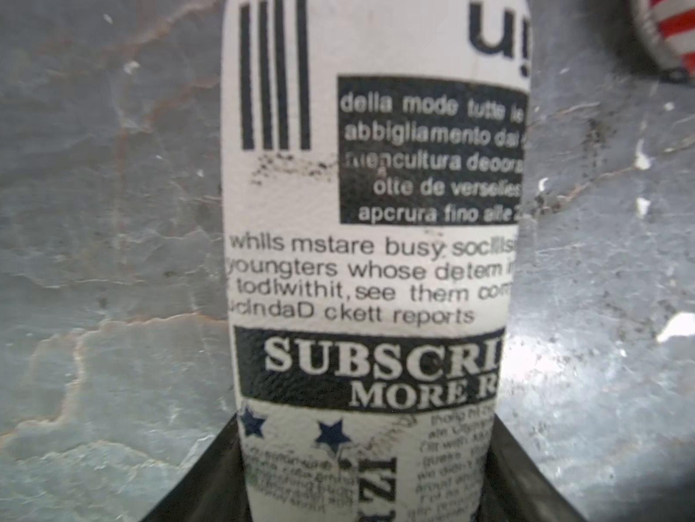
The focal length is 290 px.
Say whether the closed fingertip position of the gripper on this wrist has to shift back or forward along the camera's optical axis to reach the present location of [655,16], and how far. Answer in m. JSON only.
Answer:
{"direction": "back", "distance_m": 0.036}

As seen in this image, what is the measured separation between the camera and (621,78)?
0.077 m

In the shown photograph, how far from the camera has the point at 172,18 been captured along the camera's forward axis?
0.298ft

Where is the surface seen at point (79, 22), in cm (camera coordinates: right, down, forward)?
(-8.5, -7.1, 9.5)

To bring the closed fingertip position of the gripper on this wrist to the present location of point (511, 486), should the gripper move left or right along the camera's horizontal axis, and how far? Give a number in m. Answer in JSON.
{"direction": "right", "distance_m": 0.031}

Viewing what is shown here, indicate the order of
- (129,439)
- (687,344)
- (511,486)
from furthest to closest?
(129,439)
(687,344)
(511,486)

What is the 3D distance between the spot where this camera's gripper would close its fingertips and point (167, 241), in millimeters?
87

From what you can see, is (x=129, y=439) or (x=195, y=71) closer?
(x=195, y=71)

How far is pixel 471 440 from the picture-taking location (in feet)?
0.213

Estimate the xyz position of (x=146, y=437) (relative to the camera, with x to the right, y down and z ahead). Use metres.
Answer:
(-0.077, 0.064, 0.120)

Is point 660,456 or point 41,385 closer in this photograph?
point 660,456

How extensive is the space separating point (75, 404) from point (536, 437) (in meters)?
0.173

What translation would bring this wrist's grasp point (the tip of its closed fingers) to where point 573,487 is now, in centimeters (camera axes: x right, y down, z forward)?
(7.4, 2.8, 0.4)

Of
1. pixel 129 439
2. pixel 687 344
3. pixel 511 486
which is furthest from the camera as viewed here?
pixel 129 439

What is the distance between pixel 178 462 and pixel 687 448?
0.182 m

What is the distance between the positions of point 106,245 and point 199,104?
5.8 centimetres

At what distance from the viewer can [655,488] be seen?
98 mm

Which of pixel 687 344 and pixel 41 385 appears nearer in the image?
pixel 687 344

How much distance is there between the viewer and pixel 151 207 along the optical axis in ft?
0.338

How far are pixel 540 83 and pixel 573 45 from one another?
0.49 inches

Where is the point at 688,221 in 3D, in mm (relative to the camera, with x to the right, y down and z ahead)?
(103, -11, 82)

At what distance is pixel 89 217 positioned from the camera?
0.106m

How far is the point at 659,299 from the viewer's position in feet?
0.284

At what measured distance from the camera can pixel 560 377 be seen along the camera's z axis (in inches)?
3.74

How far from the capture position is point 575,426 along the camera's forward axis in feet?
0.319

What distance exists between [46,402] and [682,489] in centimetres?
23.5

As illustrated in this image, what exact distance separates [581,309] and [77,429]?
7.49 inches
